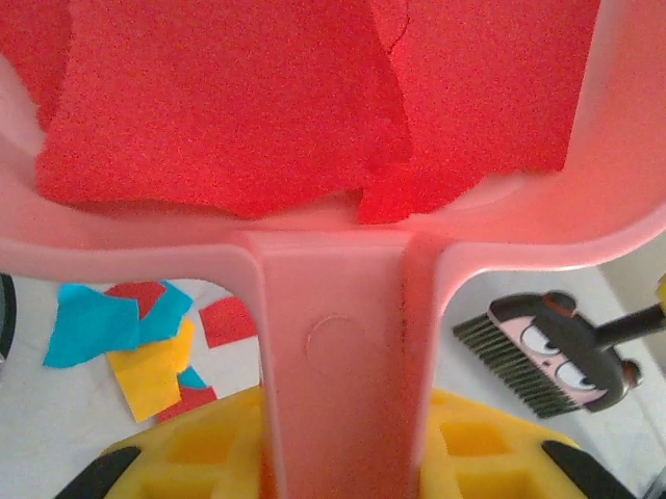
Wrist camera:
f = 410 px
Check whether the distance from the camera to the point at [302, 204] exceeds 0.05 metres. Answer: yes
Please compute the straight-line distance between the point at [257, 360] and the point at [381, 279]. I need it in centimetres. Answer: approx. 34.3 centimetres
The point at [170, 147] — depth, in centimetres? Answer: approx. 7.4 centimetres
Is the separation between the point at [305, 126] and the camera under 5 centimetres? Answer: no
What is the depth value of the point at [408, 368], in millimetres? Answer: approx. 64 millimetres
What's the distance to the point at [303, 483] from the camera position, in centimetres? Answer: approx. 6.6 centimetres
